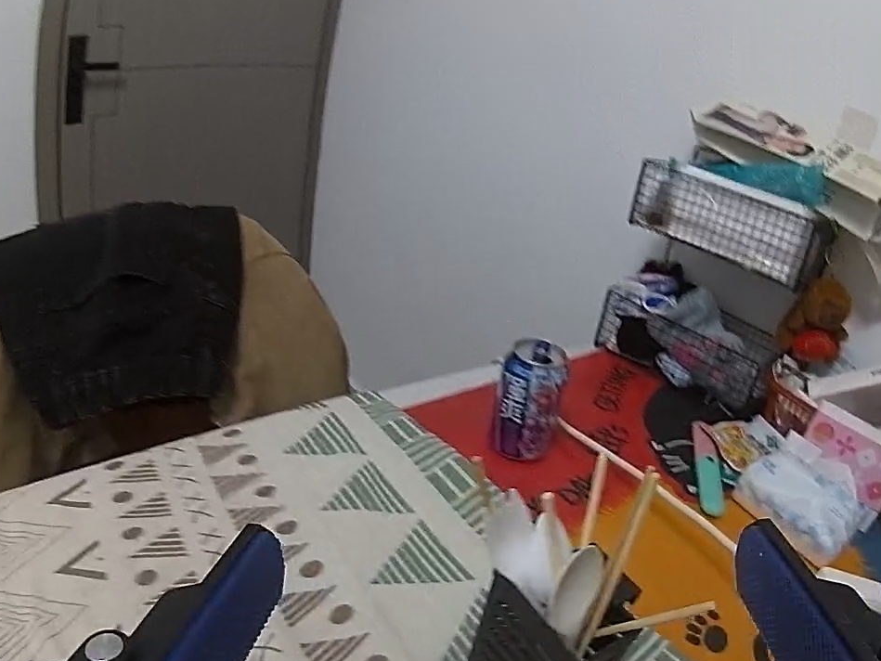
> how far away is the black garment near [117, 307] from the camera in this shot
Approx. 47.1 centimeters
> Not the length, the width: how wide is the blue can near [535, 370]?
Approx. 5.9 centimeters
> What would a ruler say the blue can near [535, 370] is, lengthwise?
Approx. 12.2 centimeters
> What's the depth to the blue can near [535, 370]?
Approx. 52.7 centimeters
